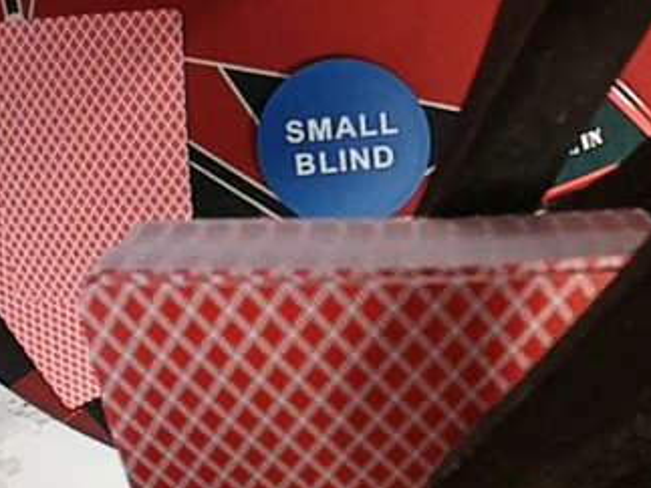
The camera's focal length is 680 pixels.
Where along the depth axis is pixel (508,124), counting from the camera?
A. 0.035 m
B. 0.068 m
B
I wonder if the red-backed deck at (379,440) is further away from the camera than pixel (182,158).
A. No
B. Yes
A
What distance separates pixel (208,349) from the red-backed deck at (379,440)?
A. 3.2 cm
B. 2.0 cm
B
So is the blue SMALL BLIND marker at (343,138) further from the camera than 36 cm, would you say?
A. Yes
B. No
B
